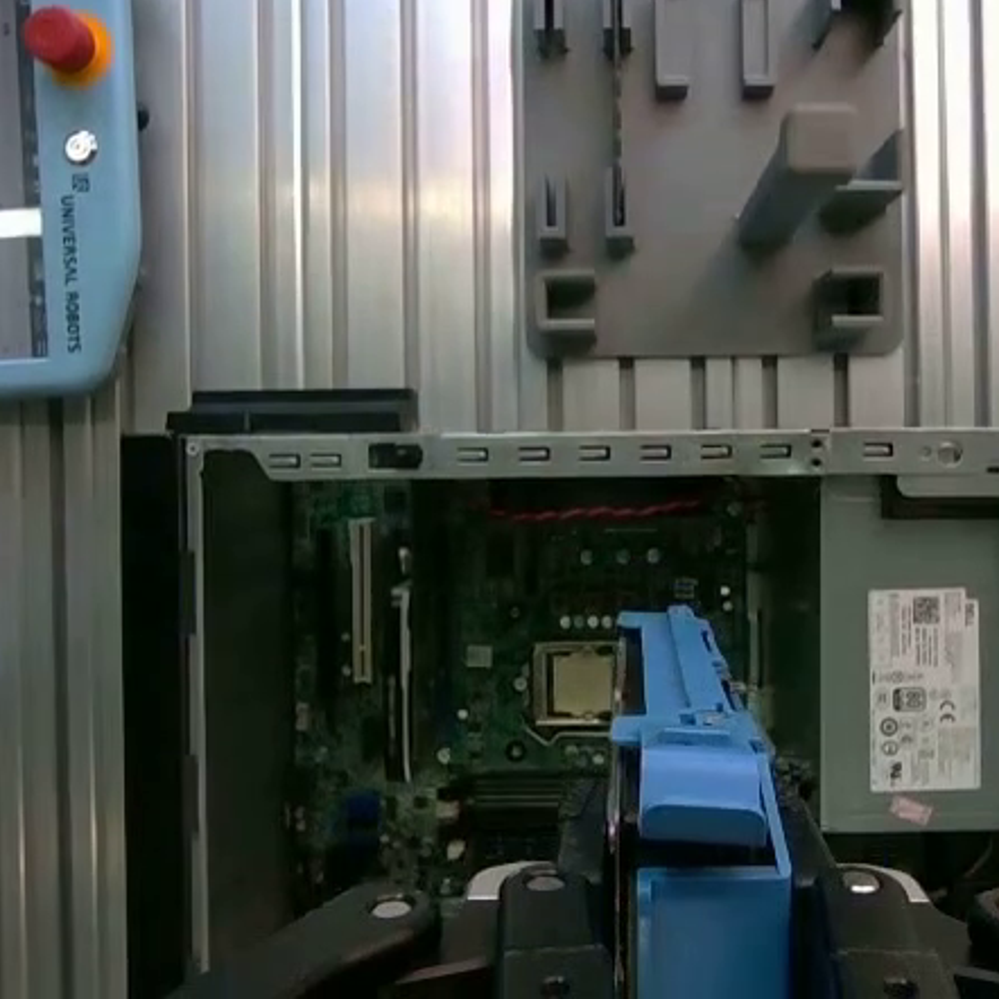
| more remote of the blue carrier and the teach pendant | teach pendant |
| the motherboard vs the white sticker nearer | white sticker |
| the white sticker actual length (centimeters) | 8 |
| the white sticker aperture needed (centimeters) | 4 |
